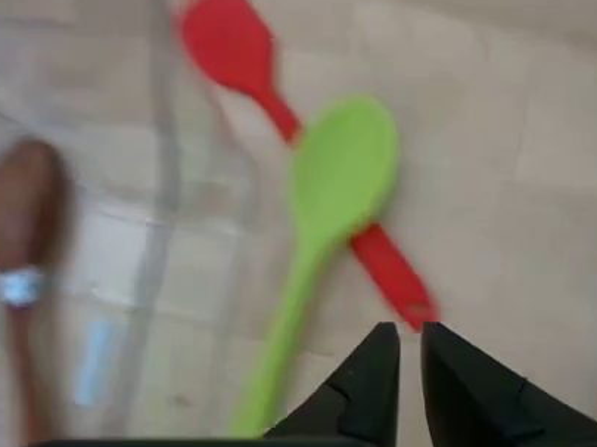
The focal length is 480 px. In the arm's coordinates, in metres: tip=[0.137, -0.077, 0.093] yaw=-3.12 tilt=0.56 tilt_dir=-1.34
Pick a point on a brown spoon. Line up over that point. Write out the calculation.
Brown spoon: at (19, 213)
Going straight down, the gripper lands at: (415, 344)
Gap right in the picture ≈ -0.201 m
Gap up in the picture ≈ 0.065 m
Picture right, in the arm's axes = (cos(yaw), sin(yaw)) = (cos(-3.12), sin(-3.12)) = (-1.000, -0.022)
Picture up, in the arm's axes = (-sin(yaw), cos(yaw)) = (0.022, -1.000)
Move = gap right · picture right + gap up · picture up = -0.201 · (-1.000, -0.022) + 0.065 · (0.022, -1.000) = (0.202, -0.061) m
Goal = tip + move = (0.137, -0.077) + (0.202, -0.061) = (0.339, -0.138) m
Length of the move = √(0.202² + (-0.061)²) = 0.211 m
Lined up before moving (within 0.02 m)? 0.211 ≥ 0.02, so no
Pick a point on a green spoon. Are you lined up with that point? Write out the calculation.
Green spoon: at (330, 198)
Going straight down, the gripper lands at: (415, 344)
Gap right in the picture ≈ -0.038 m
Gap up in the picture ≈ 0.066 m
Picture right, in the arm's axes = (cos(yaw), sin(yaw)) = (cos(-3.12), sin(-3.12)) = (-1.000, -0.022)
Picture up, in the arm's axes = (-sin(yaw), cos(yaw)) = (0.022, -1.000)
Move = gap right · picture right + gap up · picture up = -0.038 · (-1.000, -0.022) + 0.066 · (0.022, -1.000) = (0.039, -0.065) m
Goal = tip + move = (0.137, -0.077) + (0.039, -0.065) = (0.176, -0.142) m
Length of the move = √(0.039² + (-0.065)²) = 0.076 m
Lined up (within 0.02 m)? 0.076 ≥ 0.02, so no
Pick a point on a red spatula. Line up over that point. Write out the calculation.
Red spatula: at (271, 87)
Going straight down, the gripper lands at: (415, 344)
Gap right in the picture ≈ -0.073 m
Gap up in the picture ≈ 0.134 m
Picture right, in the arm's axes = (cos(yaw), sin(yaw)) = (cos(-3.12), sin(-3.12)) = (-1.000, -0.022)
Picture up, in the arm's axes = (-sin(yaw), cos(yaw)) = (0.022, -1.000)
Move = gap right · picture right + gap up · picture up = -0.073 · (-1.000, -0.022) + 0.134 · (0.022, -1.000) = (0.076, -0.132) m
Goal = tip + move = (0.137, -0.077) + (0.076, -0.132) = (0.213, -0.209) m
Length of the move = √(0.076² + (-0.132)²) = 0.152 m
Lined up before moving (within 0.02 m)? 0.152 ≥ 0.02, so no
